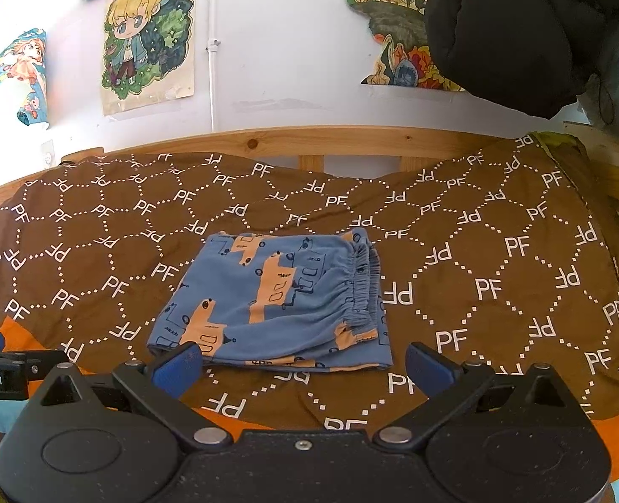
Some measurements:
<question>Find the brown patterned blanket and give the pixel.</question>
<answer>(x=490, y=247)</answer>
